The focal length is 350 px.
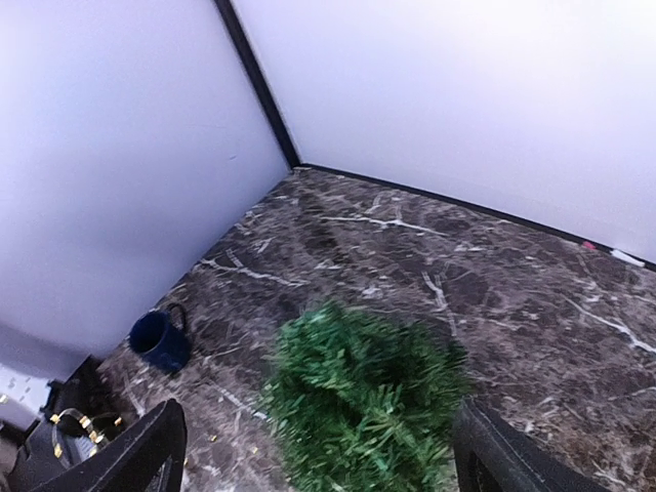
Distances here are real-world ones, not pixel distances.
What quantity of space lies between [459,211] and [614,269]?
1.004 ft

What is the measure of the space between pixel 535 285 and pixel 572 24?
1.251 feet

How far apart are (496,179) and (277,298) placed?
0.45m

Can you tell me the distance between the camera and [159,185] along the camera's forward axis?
27.37 inches

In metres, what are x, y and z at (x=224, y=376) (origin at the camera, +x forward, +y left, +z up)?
(0.537, 0.154, -0.213)

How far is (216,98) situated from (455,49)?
523 millimetres

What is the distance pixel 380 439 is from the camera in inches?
7.11

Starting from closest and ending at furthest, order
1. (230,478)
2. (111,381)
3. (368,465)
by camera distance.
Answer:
(368,465)
(230,478)
(111,381)

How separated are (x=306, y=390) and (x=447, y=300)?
1.157 feet

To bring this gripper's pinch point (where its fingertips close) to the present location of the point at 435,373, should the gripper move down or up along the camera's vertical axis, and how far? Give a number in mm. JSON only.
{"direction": "down", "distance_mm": 32}

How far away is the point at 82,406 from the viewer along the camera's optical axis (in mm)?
458

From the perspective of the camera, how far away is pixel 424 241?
23.66 inches

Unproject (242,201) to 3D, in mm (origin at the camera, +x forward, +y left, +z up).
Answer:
(878, 194, 116)

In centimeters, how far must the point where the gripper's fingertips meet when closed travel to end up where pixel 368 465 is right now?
13.3

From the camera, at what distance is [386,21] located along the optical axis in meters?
0.48

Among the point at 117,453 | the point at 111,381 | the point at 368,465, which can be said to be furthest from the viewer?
the point at 111,381

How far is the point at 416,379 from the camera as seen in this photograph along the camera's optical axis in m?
0.21

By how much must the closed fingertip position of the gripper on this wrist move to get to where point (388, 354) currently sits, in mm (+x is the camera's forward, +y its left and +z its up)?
(116, -44, -15)

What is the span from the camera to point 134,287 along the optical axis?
0.71 metres

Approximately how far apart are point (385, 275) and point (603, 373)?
0.38 metres

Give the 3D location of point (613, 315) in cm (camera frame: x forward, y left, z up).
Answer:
(38.5, -43.6, -10.1)

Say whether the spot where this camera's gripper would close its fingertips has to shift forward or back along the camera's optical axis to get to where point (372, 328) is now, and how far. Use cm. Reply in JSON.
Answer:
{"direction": "forward", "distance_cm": 12.4}

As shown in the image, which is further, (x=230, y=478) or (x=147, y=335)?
(x=147, y=335)

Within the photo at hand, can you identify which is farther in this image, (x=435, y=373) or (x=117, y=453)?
(x=435, y=373)

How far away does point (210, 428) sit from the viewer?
1.566 ft

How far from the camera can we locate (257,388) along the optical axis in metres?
0.51

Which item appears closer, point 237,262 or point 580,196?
point 580,196
